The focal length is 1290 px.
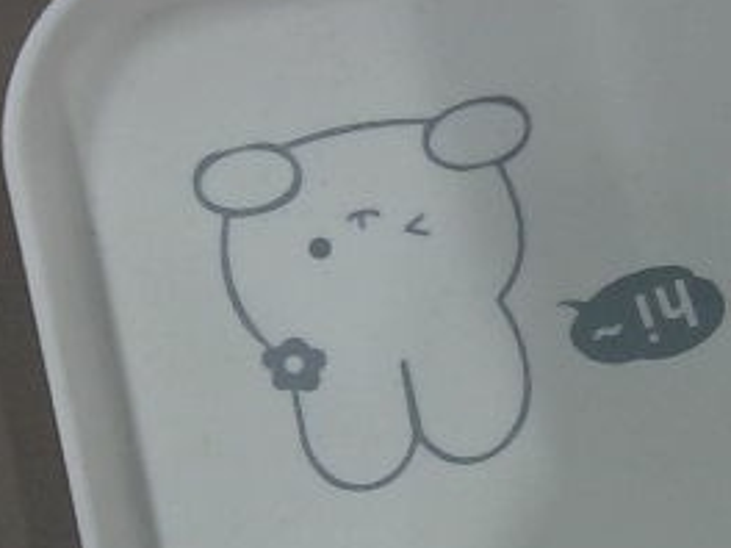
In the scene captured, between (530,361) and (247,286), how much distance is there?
52mm

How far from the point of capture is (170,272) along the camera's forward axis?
0.223 meters

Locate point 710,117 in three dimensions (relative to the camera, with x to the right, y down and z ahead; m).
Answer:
(0.062, -0.028, 0.234)

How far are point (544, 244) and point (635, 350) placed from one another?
0.025m

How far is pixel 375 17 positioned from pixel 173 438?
82mm

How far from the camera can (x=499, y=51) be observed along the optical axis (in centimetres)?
23.0

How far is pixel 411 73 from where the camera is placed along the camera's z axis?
22.8cm

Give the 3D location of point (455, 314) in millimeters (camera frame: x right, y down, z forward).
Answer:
(16, 7, 228)

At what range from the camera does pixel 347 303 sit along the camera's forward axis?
0.226m

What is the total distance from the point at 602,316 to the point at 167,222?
0.259ft

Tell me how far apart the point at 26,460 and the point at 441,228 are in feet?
0.272

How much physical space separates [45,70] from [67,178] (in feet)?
0.061

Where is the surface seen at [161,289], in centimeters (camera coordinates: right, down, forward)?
(-3.5, 0.3, 22.2)

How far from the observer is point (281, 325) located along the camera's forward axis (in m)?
0.225

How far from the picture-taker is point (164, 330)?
0.729ft

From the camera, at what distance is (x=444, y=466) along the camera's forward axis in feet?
0.748

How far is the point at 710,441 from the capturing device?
23.3cm

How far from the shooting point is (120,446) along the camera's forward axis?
0.221 meters
